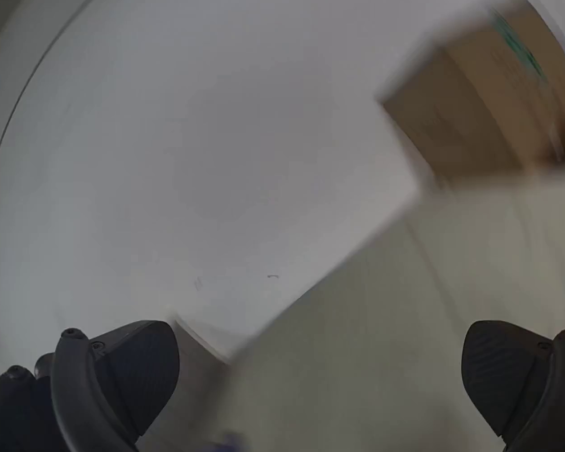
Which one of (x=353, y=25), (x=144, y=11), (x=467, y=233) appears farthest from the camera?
(x=144, y=11)

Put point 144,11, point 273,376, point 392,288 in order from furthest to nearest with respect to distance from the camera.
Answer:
point 144,11
point 273,376
point 392,288

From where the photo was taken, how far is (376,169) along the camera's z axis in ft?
3.605

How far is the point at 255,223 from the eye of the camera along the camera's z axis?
1.205m

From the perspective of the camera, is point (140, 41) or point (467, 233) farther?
point (140, 41)

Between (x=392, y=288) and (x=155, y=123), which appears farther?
(x=155, y=123)

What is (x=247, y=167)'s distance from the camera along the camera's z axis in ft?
3.815

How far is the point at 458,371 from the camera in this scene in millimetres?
294

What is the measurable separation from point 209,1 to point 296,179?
1152 millimetres

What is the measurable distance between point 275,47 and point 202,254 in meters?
1.088

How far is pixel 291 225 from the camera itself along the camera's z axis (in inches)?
46.76

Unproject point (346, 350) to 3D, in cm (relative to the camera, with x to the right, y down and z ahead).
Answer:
(15.5, 32.5, 59.7)

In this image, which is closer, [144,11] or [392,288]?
[392,288]

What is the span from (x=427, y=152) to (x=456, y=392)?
1053mm

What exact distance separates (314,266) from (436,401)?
36.70 inches

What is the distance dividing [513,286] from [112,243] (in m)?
1.742

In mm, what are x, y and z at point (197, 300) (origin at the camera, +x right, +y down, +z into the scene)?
(-467, 408, 1320)

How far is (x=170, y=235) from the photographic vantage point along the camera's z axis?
126.8cm

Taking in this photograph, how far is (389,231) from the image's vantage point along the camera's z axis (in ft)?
3.170

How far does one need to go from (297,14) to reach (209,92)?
0.602m

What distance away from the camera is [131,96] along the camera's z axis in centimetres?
116.8

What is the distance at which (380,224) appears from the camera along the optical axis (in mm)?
1116

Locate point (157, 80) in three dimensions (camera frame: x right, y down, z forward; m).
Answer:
(-0.707, -0.760, 1.136)
